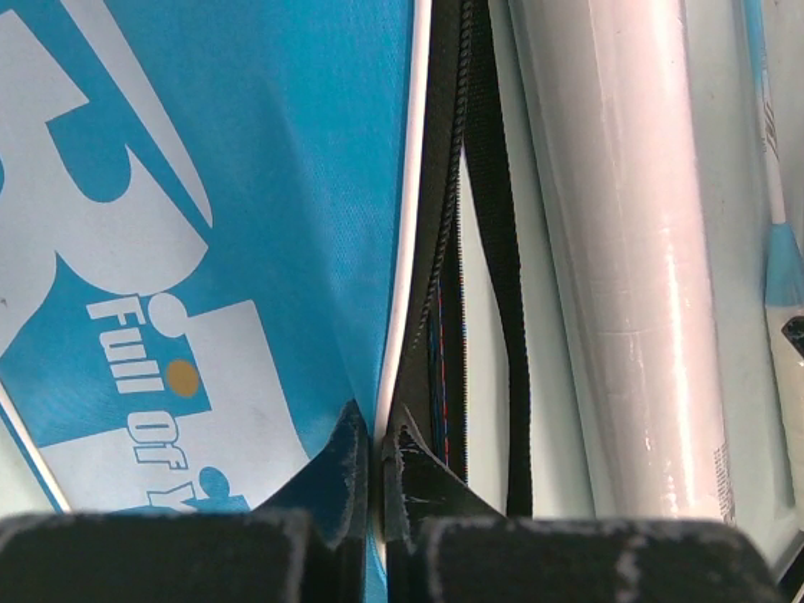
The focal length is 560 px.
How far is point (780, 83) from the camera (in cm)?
30.7
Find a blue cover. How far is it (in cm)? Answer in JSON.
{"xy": [162, 178], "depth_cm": 15.1}
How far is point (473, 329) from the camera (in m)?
0.260
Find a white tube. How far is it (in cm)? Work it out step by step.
Pixel: (609, 58)
Endpoints: (568, 267), (705, 253)
Size in the image = sqrt((705 - 568)^2 + (267 - 253)^2) = 138 px
Real size ≈ 5.5 cm
Depth = focal length * real size / size in the image = 560 * 5.5 / 138 = 22.3 cm
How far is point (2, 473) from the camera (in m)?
0.197
